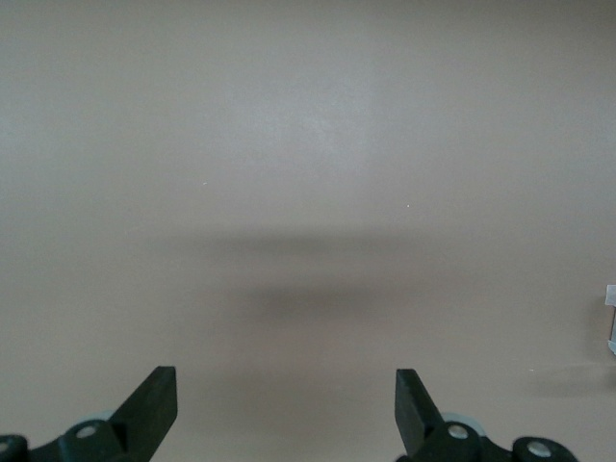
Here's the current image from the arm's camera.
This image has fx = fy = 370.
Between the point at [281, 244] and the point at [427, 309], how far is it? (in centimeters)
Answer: 22.6 cm
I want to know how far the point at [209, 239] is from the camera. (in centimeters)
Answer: 51.4 cm
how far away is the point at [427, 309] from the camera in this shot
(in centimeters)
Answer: 52.8 cm
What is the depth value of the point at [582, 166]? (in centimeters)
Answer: 49.5 cm
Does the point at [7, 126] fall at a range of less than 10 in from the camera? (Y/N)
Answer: N
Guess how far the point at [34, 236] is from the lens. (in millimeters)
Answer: 514 mm
